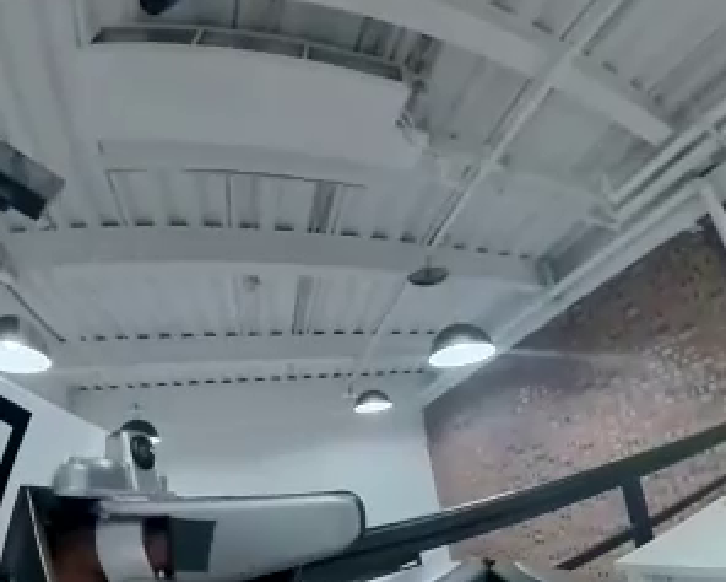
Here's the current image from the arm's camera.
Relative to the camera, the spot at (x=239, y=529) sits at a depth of 12.0 centimeters.
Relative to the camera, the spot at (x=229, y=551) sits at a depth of 11.9 centimeters.
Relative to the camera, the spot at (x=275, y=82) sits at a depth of 206.3 centimeters.
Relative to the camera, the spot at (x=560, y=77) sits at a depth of 203.2 centimeters.
